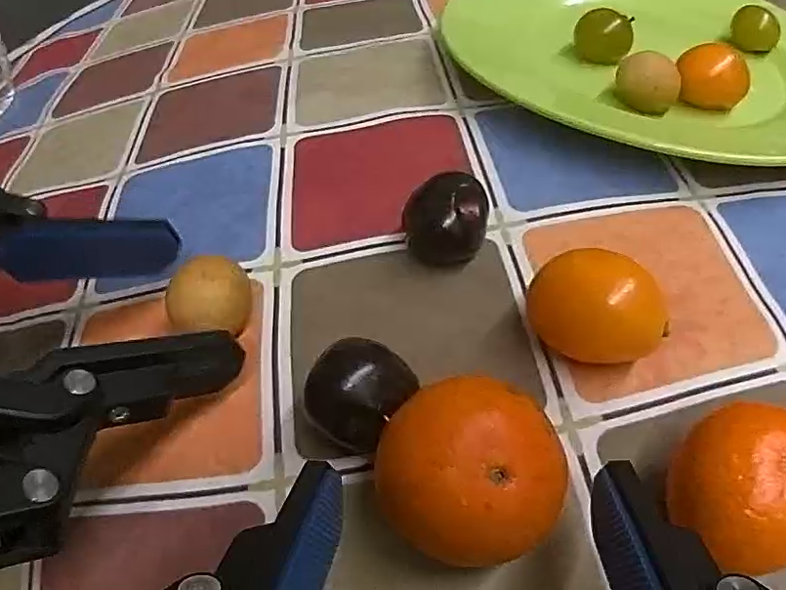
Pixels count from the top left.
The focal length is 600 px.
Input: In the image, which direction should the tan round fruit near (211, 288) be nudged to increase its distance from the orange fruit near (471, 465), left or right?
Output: Left
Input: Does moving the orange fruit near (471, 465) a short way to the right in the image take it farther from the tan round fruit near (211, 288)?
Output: Yes
